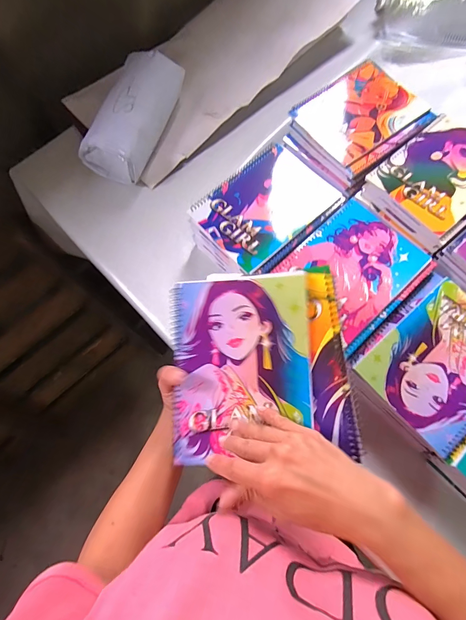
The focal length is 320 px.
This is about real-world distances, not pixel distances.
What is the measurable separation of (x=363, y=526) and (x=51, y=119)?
881mm

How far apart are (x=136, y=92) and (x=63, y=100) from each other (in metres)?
0.198

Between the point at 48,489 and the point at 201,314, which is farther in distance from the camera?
the point at 48,489

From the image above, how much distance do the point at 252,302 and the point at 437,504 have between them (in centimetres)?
39.0

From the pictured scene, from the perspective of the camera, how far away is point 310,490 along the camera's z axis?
0.785 ft

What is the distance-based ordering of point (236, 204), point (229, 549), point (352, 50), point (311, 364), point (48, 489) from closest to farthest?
1. point (229, 549)
2. point (311, 364)
3. point (236, 204)
4. point (352, 50)
5. point (48, 489)

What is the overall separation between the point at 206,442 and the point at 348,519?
160 millimetres

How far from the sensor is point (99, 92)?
67.8 cm

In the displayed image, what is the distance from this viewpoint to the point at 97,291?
1.007 meters

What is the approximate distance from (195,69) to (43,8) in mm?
285

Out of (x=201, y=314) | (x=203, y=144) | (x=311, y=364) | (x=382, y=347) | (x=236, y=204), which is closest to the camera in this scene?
(x=311, y=364)

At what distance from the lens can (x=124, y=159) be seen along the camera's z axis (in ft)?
1.804

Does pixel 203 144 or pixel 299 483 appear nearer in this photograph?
pixel 299 483

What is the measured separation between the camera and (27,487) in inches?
47.49

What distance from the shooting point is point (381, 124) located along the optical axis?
0.532m

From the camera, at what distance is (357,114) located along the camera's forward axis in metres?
0.542

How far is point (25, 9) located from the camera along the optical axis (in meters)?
0.562

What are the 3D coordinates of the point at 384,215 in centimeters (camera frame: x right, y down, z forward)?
(24.2, -15.1, 50.6)

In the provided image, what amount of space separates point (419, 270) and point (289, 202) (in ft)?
0.706

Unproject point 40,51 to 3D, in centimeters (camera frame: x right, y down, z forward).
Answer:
(-37.1, -49.7, 61.1)

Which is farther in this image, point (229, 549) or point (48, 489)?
point (48, 489)

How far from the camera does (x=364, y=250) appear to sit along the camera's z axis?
1.531 ft

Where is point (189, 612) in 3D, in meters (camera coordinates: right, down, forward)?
(-0.026, 0.182, 0.191)
